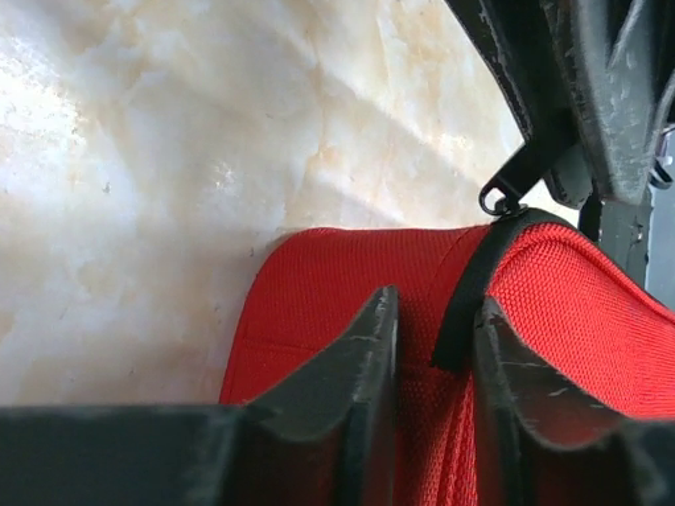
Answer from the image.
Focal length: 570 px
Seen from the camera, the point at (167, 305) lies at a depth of 181 millimeters.
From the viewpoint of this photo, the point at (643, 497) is 35 millimeters away.
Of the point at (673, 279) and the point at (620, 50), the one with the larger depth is the point at (673, 279).
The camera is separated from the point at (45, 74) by 157 millimeters.
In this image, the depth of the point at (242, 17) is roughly 198 millimeters.
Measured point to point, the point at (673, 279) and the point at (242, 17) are 567 millimeters apart.
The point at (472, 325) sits 132 millimeters from the camera.
